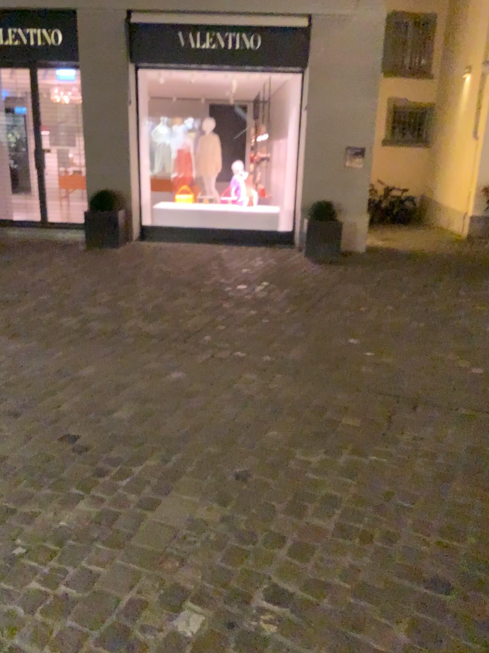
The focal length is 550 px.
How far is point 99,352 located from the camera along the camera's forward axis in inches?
152

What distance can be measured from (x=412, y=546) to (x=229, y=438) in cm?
103

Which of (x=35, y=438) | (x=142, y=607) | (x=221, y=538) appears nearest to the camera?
(x=142, y=607)

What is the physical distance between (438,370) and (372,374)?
488 millimetres

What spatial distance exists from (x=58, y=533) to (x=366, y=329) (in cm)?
312

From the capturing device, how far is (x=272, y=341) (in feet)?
13.8

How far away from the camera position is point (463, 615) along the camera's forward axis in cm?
170

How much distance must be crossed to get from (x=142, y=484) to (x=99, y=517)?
10.0 inches

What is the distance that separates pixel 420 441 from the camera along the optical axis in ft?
9.06

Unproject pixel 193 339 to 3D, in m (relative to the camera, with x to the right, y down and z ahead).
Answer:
(-0.39, 0.15, 4.22)

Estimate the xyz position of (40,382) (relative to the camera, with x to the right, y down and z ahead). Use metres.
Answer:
(-1.23, 0.38, 3.31)

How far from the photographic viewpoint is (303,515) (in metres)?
2.14

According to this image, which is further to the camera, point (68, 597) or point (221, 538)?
point (221, 538)

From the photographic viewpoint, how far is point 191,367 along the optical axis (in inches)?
144

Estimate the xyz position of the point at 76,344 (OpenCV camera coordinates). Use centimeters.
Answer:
(-123, 18, 402)

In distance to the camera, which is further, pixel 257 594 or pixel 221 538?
pixel 221 538

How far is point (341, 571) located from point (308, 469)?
2.09ft

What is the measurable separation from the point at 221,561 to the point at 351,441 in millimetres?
1071

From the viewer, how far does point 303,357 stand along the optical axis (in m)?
3.91

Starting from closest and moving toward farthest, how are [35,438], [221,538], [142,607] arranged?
[142,607], [221,538], [35,438]

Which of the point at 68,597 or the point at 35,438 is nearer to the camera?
the point at 68,597

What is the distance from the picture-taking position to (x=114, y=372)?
3.50 m

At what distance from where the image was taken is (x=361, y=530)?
6.74 ft
